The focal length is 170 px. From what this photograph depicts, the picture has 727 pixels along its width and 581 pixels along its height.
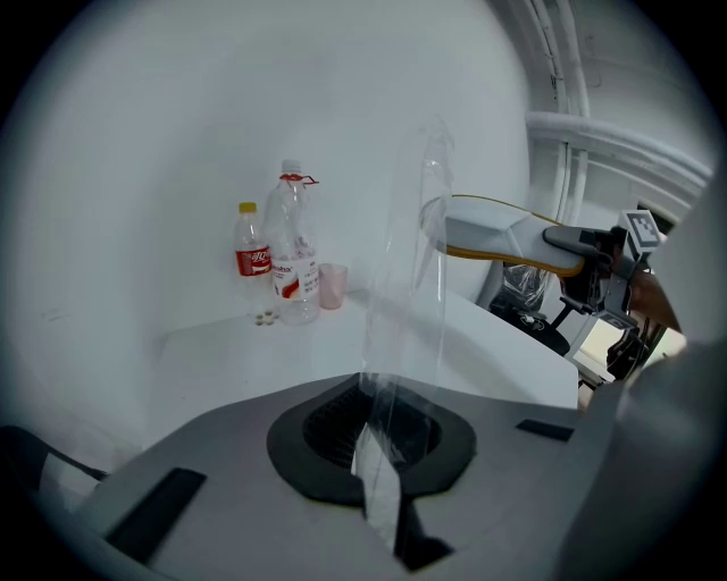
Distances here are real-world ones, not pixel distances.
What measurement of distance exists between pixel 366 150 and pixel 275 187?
21.9 cm

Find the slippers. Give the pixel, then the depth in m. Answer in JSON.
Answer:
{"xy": [500, 237], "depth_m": 0.198}

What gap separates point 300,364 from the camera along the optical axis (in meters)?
0.262

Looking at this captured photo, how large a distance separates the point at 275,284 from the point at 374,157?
0.358m

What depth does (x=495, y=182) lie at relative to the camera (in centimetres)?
71.4

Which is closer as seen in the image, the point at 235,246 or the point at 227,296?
the point at 235,246

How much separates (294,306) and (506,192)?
53.40 inches

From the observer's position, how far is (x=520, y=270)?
3.371 ft

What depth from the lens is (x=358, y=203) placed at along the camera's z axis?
380 millimetres

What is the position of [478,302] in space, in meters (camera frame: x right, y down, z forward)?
(0.977, 0.109, 1.305)

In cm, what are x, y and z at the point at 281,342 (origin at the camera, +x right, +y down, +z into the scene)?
(-15.8, 10.0, 30.0)

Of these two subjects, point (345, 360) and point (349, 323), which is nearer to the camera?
point (345, 360)

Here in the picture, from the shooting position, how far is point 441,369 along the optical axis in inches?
10.81

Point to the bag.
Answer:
(411, 274)

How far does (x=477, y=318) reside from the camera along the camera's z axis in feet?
1.395

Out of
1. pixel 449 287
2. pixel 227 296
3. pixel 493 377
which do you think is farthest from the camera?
pixel 449 287

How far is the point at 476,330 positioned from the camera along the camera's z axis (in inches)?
14.78

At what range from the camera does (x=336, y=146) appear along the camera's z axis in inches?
11.47

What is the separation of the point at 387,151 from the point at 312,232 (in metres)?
0.274
